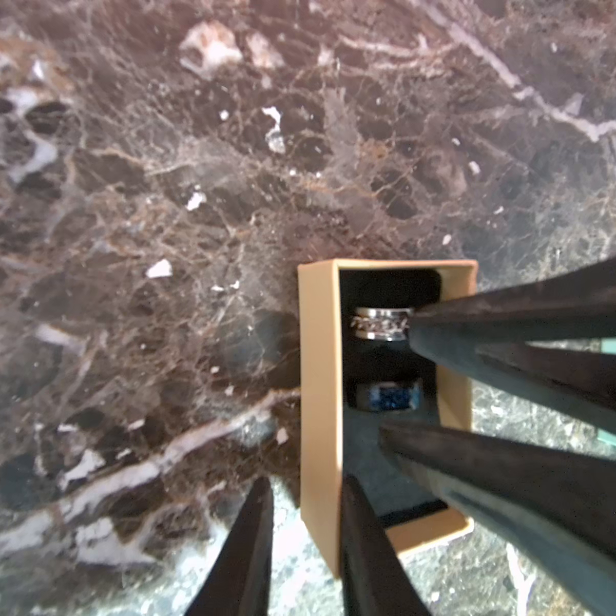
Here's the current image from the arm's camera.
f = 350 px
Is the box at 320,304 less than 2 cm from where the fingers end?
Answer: nope
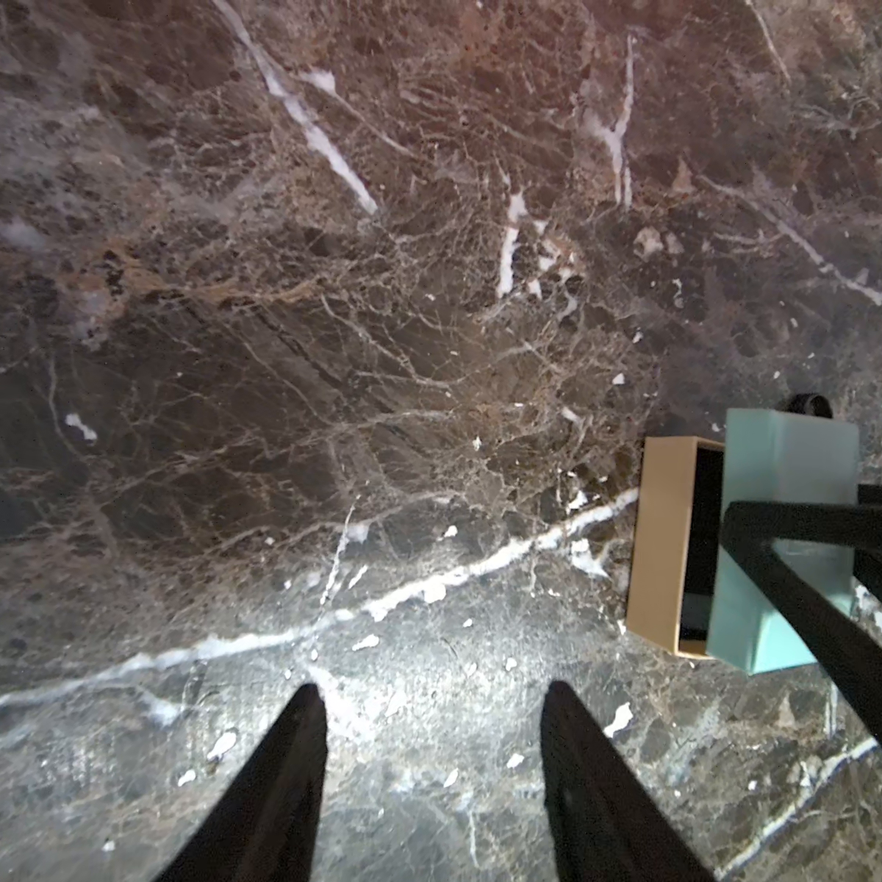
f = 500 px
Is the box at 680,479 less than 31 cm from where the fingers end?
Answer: yep
